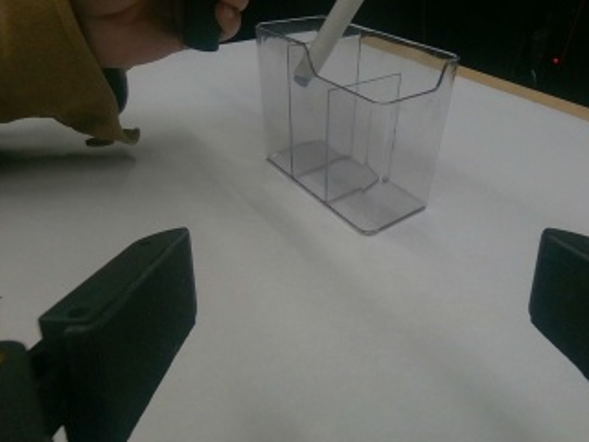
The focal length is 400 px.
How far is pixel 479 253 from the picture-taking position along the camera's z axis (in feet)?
0.784

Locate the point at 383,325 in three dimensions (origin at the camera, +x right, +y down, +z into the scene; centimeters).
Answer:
(4.5, 5.2, 19.7)

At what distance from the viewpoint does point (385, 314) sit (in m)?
0.203

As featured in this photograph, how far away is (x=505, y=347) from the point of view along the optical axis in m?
0.185

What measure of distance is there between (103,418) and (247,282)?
158 millimetres

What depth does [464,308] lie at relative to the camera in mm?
205

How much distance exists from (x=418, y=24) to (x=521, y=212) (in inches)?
60.86

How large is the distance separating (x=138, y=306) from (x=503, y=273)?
214 millimetres

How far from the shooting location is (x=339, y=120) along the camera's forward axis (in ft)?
0.744

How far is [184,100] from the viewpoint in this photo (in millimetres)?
440

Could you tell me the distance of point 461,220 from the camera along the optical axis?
26.6cm

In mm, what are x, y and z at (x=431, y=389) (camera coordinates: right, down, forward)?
(59, 73, 169)

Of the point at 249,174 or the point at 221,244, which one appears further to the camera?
the point at 249,174

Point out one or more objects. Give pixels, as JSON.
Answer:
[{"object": "clear plastic box", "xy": [391, 120]}]

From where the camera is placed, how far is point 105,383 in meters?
0.063

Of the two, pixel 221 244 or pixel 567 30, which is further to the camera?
pixel 567 30

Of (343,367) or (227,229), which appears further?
(227,229)

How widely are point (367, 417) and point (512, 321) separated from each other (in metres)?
0.094
